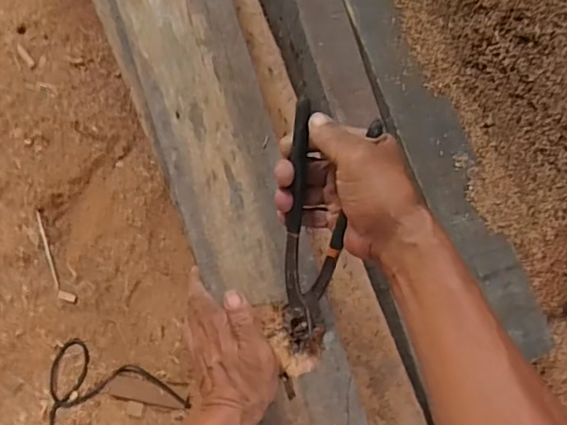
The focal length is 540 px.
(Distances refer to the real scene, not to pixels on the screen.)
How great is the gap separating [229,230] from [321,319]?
125 mm

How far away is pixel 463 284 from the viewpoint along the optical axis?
0.361 meters

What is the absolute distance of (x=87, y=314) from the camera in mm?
1208

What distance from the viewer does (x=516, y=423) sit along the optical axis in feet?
1.021

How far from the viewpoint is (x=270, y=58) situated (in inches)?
24.82

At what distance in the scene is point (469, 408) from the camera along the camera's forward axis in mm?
330

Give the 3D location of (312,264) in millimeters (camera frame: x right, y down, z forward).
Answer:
(28, 52, 521)

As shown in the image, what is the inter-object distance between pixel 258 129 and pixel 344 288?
20.0cm

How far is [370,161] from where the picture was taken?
0.381m

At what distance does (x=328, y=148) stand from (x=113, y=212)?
0.960m

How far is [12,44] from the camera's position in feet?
4.314

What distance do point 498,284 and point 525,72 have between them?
12.35 inches

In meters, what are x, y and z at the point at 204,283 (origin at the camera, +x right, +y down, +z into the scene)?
(-0.077, 0.070, 0.520)

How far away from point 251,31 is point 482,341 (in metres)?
0.447

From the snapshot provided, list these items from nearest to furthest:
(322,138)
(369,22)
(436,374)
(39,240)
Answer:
(436,374) < (322,138) < (369,22) < (39,240)

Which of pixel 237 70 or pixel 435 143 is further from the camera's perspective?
pixel 435 143

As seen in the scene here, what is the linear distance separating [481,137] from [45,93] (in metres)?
0.991

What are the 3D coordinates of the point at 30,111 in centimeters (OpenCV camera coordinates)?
(-59.5, -23.4, 129.7)

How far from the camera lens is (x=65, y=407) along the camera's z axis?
115.9cm

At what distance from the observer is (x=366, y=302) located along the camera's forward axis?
0.597 m

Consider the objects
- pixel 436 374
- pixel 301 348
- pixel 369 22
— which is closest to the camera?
pixel 436 374

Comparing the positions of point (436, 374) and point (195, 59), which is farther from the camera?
point (195, 59)

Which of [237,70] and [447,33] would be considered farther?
[447,33]
